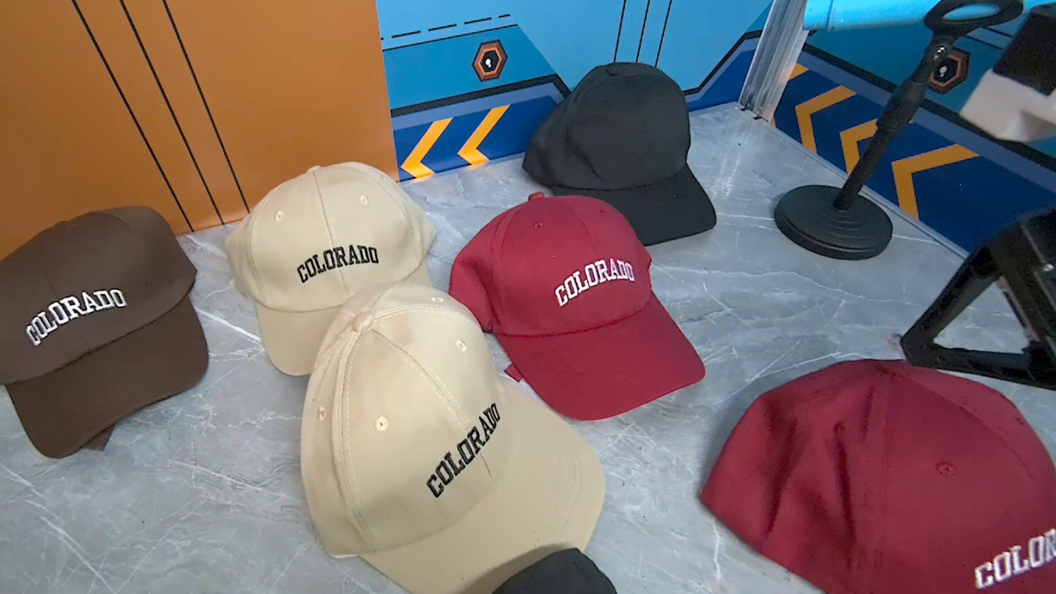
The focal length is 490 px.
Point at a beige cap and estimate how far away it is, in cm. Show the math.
Position in the image: (335, 234)
Edge pixels: (257, 305), (407, 195)
Size in the image = sqrt((407 - 257)^2 + (305 - 195)^2) = 186 px
True size: about 18.6 cm
Distance = focal length * true size / size in the image = 490 * 18.6 / 186 = 49.0 cm
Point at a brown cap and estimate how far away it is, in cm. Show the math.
Position in the image: (82, 307)
Edge pixels: (40, 233), (138, 409)
Size in the image = sqrt((138 - 40)^2 + (409 - 233)^2) = 201 px
True size: about 17.3 cm
Distance = focal length * true size / size in the image = 490 * 17.3 / 201 = 42.2 cm
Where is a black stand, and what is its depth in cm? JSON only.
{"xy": [831, 221], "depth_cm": 54.2}
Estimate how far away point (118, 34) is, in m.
0.469
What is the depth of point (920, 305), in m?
0.487
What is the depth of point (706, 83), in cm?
76.3
